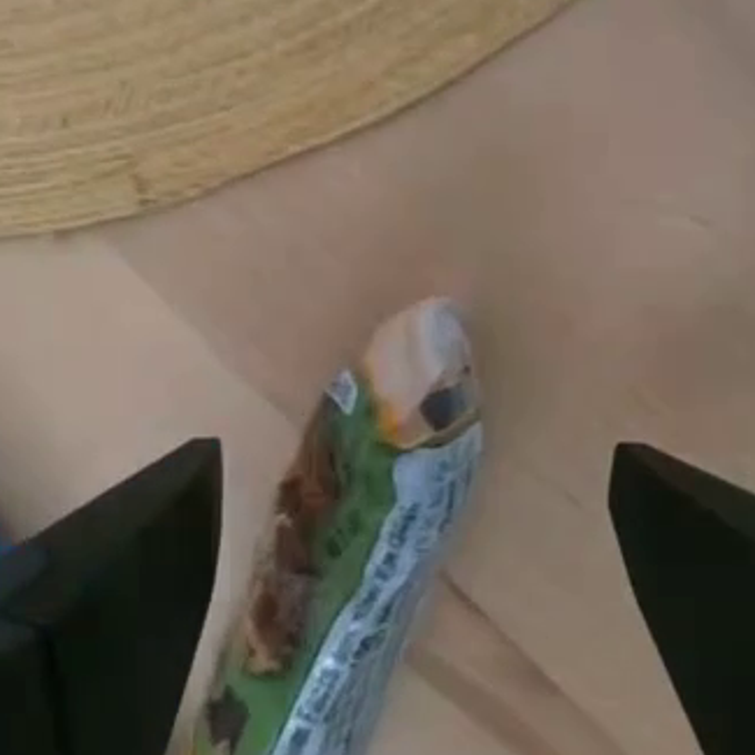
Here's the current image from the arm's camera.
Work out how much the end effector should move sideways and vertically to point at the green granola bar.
1cm to the left, 1cm down
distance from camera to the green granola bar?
approx. 11cm
